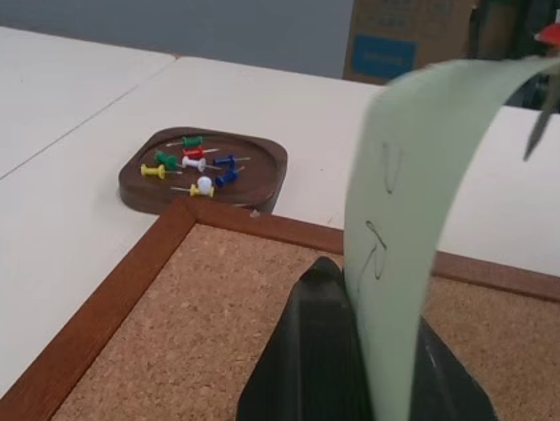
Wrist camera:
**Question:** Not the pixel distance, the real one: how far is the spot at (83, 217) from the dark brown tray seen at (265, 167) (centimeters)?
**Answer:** 10.8 cm

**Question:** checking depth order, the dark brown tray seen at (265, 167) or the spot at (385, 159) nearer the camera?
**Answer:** the spot at (385, 159)

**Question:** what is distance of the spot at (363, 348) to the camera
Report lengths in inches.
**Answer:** 2.7 in

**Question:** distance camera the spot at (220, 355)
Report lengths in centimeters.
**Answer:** 18.6 cm

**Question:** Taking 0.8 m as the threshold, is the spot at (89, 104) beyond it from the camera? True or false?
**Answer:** false

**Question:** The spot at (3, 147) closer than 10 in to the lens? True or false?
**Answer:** false

